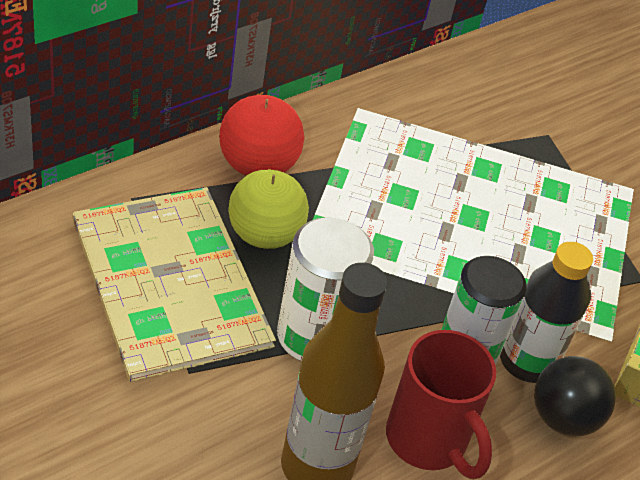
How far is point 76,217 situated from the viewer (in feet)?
3.558

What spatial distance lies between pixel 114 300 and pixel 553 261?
0.373 meters

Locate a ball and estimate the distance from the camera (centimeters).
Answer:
(574, 396), 96.7 centimeters

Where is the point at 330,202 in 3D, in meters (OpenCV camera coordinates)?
(0.010, -0.036, 1.155)

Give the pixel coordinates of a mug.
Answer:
[436,419]

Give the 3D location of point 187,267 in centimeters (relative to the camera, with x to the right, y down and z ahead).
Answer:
(-11.8, 2.5, 106.3)

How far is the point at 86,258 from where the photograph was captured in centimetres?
106.6

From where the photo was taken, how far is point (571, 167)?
1240 mm

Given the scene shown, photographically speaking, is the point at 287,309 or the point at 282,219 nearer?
the point at 287,309

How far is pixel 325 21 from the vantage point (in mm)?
1632

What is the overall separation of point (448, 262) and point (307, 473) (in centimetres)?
28.9

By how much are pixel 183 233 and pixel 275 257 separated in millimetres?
87

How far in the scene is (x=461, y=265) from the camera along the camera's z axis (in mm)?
1124

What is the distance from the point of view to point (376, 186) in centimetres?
117.9

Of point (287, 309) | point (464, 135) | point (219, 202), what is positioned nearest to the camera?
point (287, 309)

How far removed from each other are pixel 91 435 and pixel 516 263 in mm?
434

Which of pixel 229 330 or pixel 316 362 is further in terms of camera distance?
pixel 229 330

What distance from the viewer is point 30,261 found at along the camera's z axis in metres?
1.059

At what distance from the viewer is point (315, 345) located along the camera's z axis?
2.764 ft
